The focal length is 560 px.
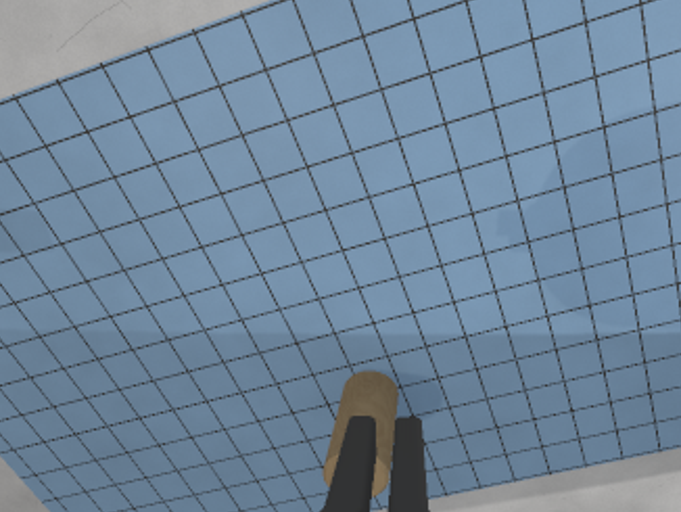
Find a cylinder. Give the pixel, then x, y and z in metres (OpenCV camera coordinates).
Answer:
[366, 400], at (0.014, 0.070, 0.269)

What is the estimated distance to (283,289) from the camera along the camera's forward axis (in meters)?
0.279

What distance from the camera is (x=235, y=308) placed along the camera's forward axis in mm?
288

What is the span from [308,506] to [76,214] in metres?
0.207

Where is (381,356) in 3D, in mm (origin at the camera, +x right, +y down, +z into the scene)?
(23, 52, 287)

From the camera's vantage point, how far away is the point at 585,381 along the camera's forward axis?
10.75 inches

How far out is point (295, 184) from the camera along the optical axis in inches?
10.02

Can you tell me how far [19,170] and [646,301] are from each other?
29.0 centimetres

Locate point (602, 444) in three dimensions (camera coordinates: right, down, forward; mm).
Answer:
(146, 105, 289)

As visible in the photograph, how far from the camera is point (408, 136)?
23.6 centimetres

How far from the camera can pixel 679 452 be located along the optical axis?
28.3 centimetres

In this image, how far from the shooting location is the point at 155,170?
26.3cm

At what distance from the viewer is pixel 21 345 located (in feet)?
1.047
